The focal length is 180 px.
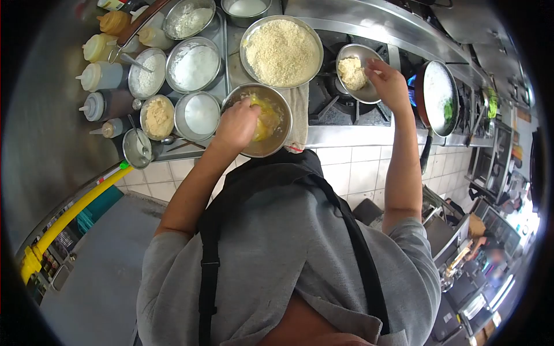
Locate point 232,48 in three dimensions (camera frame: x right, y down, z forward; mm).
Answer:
(-108, -325, 374)

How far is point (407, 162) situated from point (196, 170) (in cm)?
42.6

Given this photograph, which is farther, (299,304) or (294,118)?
(294,118)

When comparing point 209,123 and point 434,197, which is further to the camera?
point 434,197

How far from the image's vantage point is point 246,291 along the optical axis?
0.155 m

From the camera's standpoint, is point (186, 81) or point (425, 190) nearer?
point (186, 81)

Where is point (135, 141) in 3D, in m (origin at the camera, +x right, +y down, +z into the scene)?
(-0.438, -0.096, 0.431)

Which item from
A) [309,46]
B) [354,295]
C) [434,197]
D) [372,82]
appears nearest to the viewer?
[354,295]

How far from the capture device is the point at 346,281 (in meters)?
0.143

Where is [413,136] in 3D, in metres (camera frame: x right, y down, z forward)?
(0.285, -0.074, 0.273)

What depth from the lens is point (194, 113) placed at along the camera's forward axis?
16.59 inches

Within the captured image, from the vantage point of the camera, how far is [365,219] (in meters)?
1.461

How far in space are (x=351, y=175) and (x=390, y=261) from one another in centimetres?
133.3

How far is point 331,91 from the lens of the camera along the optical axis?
501 millimetres

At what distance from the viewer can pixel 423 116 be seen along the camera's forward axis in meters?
0.403

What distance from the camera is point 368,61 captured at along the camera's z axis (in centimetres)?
31.0

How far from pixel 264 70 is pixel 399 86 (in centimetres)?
31.6

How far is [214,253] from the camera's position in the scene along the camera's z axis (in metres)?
0.187

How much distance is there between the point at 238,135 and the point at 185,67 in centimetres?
25.1

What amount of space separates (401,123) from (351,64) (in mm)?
250

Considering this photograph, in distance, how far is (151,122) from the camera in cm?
38.8

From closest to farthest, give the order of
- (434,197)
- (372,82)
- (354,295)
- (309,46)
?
(354,295), (372,82), (309,46), (434,197)

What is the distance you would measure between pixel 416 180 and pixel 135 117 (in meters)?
0.687
